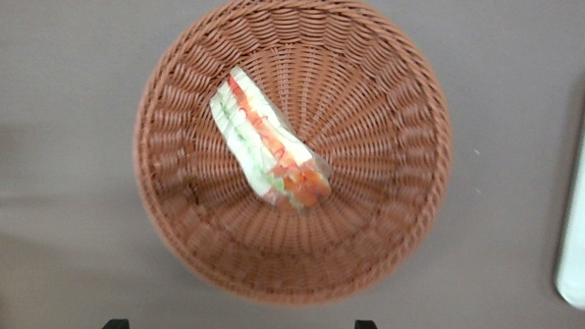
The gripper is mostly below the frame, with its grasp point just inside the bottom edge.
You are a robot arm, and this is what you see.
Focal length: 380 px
- fingertip move to the round brown wicker basket at (352, 84): Right by 3.6 in, then up by 5.2 in, then forward by 9.2 in.
